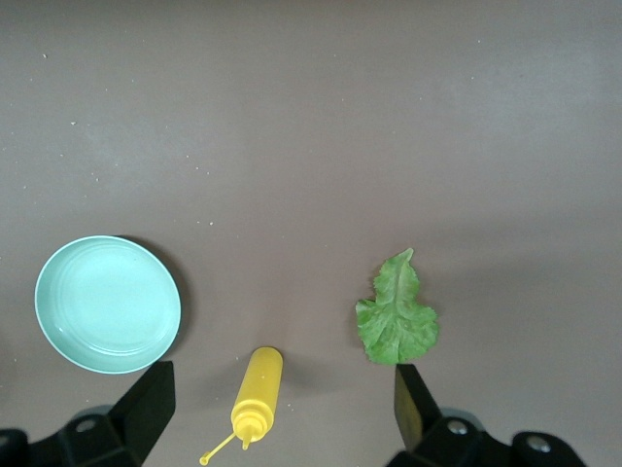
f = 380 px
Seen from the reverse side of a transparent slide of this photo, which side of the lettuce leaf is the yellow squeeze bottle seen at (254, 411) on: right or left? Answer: Right.
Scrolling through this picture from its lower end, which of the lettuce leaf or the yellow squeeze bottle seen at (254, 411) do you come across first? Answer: The yellow squeeze bottle.
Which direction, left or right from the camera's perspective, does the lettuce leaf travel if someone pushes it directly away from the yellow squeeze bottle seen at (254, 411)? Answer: Right.
